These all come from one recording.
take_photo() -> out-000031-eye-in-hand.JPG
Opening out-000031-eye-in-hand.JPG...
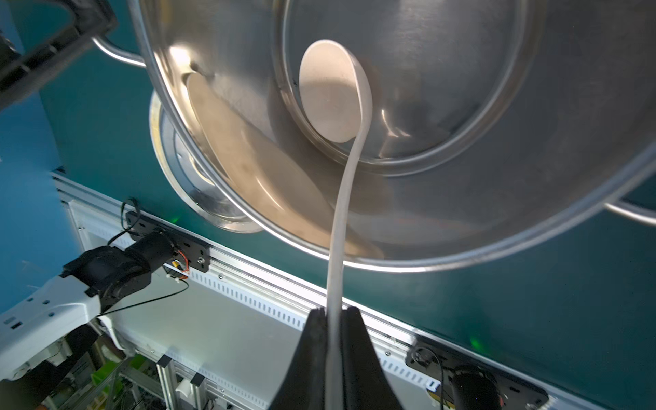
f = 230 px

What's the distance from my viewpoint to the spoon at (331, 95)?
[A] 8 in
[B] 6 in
[A] 8 in
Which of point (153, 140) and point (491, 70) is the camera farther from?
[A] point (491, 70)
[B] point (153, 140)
[B] point (153, 140)
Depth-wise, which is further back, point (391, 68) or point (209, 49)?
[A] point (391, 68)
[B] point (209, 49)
[A] point (391, 68)
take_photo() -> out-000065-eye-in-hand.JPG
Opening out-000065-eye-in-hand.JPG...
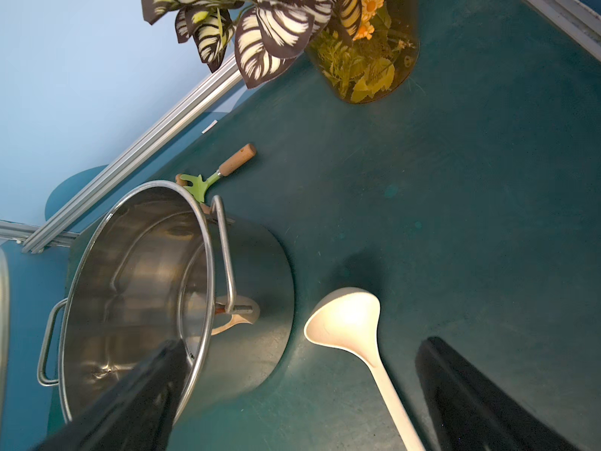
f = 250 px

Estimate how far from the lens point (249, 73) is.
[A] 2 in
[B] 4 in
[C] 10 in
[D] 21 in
[C] 10 in
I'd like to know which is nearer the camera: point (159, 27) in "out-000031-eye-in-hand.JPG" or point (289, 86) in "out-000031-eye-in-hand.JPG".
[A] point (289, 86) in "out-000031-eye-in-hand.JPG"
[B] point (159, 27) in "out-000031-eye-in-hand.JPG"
[B] point (159, 27) in "out-000031-eye-in-hand.JPG"
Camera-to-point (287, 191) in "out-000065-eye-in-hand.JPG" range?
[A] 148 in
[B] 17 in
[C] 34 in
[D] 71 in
[B] 17 in
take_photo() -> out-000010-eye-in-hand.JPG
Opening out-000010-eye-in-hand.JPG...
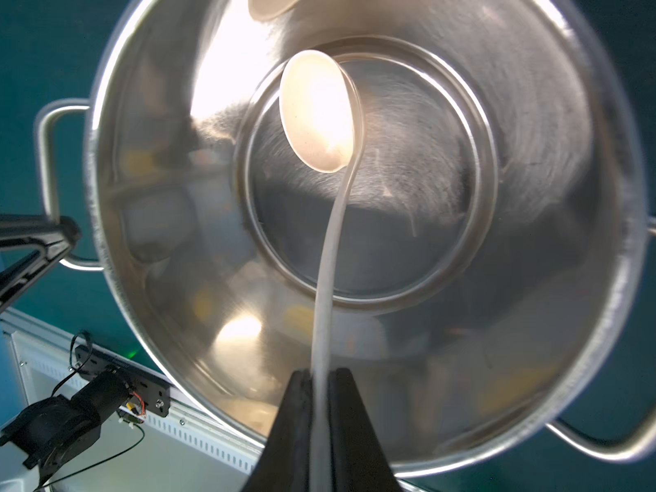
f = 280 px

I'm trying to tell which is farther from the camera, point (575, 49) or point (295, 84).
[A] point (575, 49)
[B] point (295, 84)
[B] point (295, 84)
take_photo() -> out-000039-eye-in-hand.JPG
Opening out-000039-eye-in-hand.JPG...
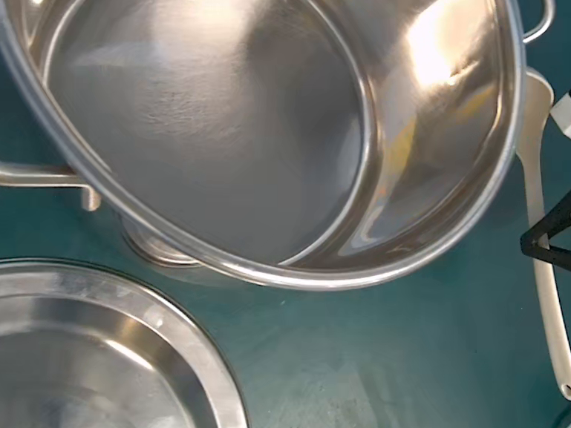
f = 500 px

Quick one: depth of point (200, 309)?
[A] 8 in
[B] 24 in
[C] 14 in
[C] 14 in
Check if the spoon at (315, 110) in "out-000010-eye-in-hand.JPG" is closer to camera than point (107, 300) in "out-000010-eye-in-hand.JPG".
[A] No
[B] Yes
[B] Yes
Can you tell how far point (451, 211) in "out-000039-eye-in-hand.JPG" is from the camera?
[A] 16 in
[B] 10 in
[B] 10 in
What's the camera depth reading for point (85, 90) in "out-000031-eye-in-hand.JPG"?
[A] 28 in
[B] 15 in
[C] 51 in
[B] 15 in
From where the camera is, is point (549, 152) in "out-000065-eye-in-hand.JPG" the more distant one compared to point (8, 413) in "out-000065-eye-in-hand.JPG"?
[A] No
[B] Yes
[A] No
